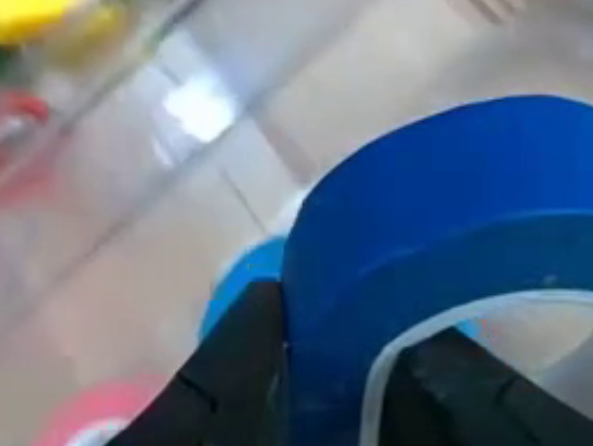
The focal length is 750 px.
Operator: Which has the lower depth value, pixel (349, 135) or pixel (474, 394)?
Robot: pixel (474, 394)
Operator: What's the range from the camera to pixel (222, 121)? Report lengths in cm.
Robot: 22.0 centimeters
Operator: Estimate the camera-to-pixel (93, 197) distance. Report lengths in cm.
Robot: 23.1 centimeters
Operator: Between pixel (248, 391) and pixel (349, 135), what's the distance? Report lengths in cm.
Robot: 14.0 centimeters
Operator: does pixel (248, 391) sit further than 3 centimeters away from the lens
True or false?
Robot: true
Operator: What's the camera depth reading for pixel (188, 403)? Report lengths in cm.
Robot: 6.9 centimeters
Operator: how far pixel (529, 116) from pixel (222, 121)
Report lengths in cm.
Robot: 13.8 centimeters
